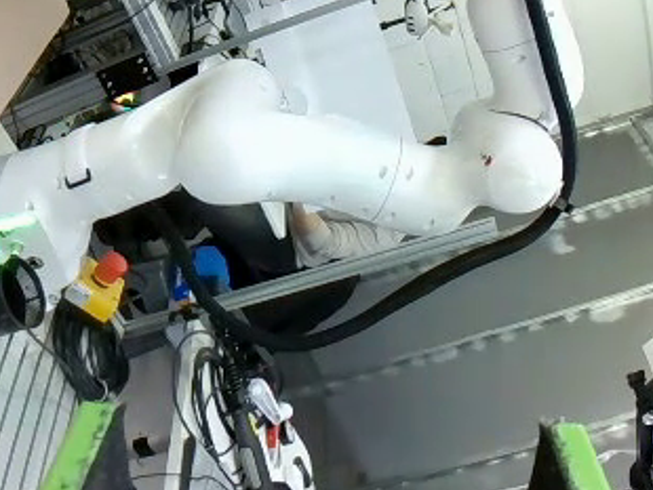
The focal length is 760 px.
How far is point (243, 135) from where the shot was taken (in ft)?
2.617

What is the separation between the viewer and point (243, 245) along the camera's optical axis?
2.326 metres

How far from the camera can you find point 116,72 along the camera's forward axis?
1919 millimetres

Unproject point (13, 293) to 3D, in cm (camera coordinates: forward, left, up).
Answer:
(81.0, 35.1, -5.5)

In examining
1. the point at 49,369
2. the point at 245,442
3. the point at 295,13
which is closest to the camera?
the point at 49,369

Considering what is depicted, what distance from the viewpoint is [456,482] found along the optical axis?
2823 mm

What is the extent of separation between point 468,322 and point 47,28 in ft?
8.928

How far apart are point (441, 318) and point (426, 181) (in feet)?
8.581

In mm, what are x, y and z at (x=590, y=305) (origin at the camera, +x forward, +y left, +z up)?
(3263, -1178, -272)

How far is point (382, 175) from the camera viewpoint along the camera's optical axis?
839 mm

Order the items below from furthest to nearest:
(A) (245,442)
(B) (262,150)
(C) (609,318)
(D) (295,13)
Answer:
1. (C) (609,318)
2. (D) (295,13)
3. (A) (245,442)
4. (B) (262,150)

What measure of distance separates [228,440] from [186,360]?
0.167 meters

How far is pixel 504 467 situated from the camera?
2.817 meters

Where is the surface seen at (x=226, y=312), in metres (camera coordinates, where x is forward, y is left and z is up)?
(1.195, 0.157, -0.106)

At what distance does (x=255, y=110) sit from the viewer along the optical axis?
0.831 meters

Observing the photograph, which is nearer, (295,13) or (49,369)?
(49,369)

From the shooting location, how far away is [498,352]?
320.3 cm

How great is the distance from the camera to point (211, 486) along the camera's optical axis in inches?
41.88

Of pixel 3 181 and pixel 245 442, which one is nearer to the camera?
pixel 3 181

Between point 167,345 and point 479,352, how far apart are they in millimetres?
2262

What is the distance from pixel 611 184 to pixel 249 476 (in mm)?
3095

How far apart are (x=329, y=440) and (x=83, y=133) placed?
241.5 cm

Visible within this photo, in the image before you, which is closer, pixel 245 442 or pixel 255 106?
pixel 255 106
